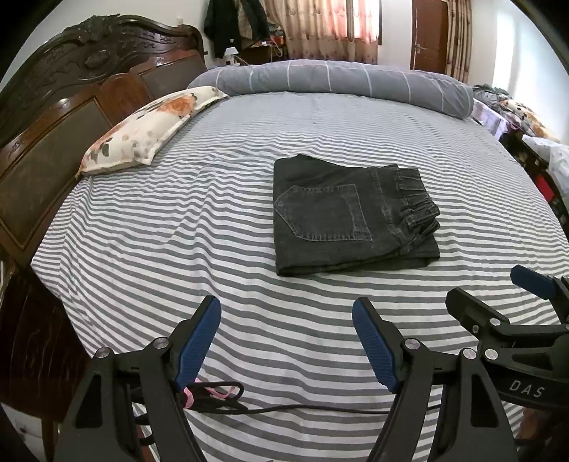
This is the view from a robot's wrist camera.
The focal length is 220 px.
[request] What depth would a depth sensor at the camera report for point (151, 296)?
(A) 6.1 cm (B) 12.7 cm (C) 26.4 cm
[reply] C
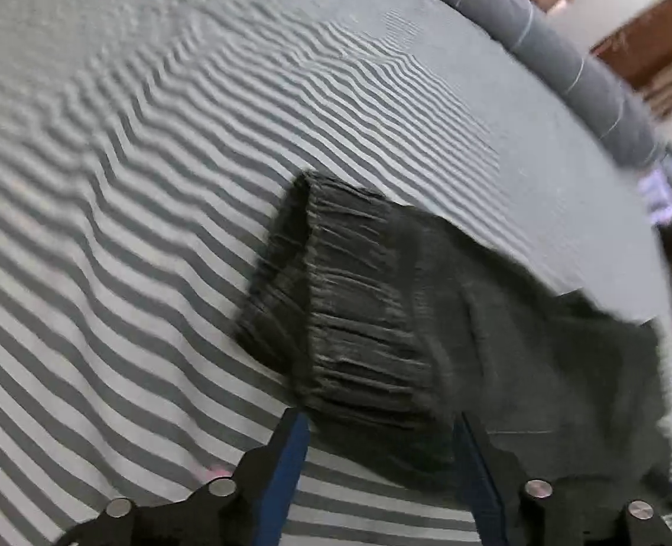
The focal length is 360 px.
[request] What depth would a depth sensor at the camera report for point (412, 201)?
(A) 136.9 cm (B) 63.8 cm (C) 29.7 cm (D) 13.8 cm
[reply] C
